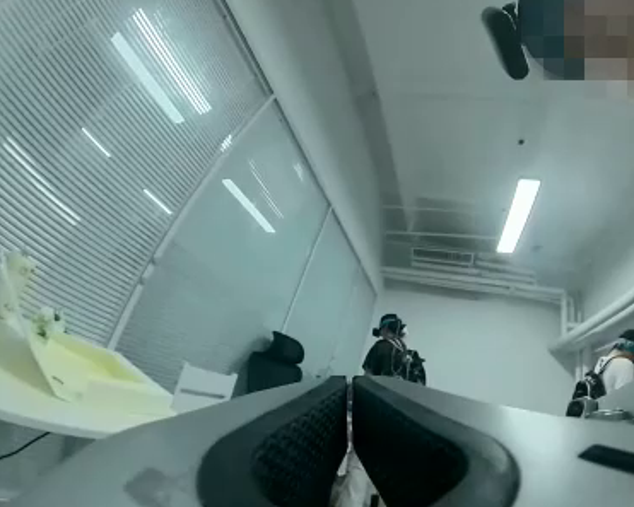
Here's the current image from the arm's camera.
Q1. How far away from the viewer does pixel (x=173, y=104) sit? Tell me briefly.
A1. Roughly 0.97 meters from the viewpoint.

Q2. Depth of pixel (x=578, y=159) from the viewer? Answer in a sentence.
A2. It's about 1.73 meters away.

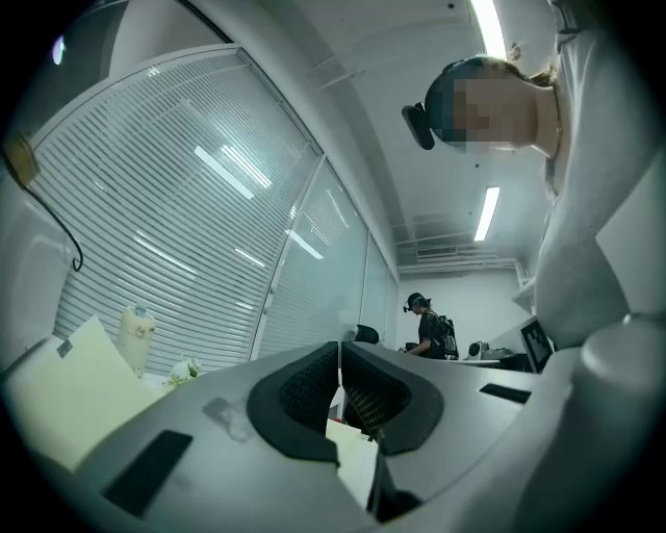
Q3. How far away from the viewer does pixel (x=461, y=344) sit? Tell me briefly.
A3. Roughly 2.54 meters from the viewpoint.

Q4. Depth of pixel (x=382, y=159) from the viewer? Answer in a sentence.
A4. It's about 2.11 meters away.

